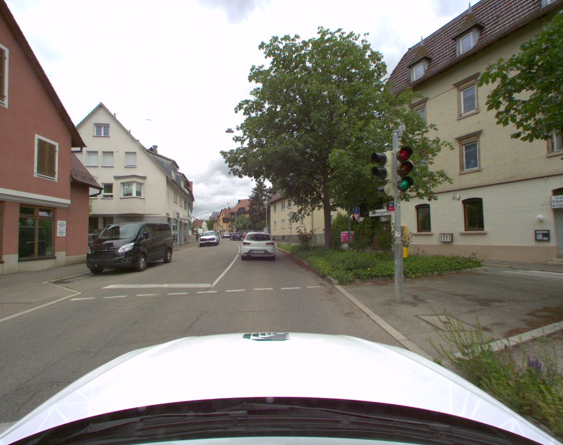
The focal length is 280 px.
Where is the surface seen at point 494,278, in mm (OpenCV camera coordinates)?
(6246, 1659, 8797)

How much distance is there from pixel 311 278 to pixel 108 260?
7.17 metres

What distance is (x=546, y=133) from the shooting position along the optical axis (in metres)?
7.05

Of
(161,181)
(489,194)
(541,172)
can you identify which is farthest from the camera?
(161,181)

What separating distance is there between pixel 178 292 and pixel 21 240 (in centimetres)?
872

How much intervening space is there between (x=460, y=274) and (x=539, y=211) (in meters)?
8.54

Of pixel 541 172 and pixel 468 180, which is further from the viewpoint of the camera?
pixel 468 180

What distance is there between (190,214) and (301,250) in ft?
104

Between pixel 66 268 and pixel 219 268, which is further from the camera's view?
pixel 66 268

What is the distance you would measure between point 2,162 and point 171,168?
1899 centimetres

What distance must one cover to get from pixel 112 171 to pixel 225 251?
43.1ft

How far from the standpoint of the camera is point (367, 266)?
8.32 m

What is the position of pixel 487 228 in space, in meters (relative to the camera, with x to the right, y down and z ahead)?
(11.27, 0.32, 16.43)

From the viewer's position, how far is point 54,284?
796cm

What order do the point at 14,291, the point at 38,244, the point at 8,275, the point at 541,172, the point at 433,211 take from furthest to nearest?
the point at 433,211
the point at 541,172
the point at 38,244
the point at 8,275
the point at 14,291

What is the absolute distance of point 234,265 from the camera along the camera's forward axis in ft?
38.1

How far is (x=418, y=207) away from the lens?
2009 centimetres

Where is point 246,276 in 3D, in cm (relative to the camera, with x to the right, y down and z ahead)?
(-114, 166, 875)

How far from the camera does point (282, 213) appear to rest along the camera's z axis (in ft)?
150

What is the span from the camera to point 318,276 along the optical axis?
29.2 feet

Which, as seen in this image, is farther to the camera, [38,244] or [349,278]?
[38,244]

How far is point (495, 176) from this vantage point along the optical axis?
632 inches

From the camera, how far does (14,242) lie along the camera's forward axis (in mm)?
9781
